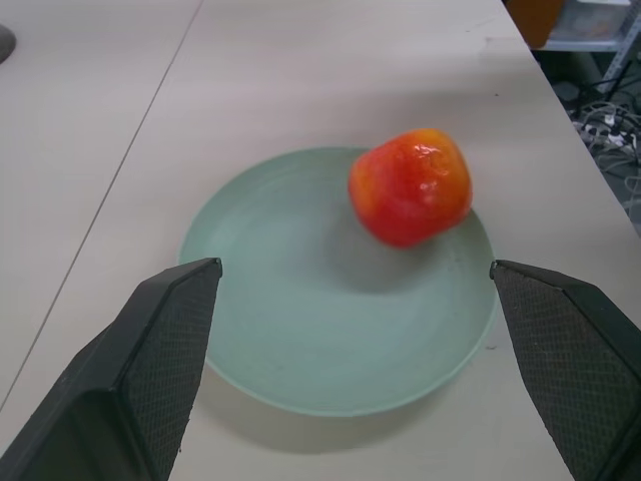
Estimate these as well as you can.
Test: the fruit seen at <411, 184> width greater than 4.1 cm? yes
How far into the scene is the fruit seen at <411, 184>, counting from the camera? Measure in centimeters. 22.5
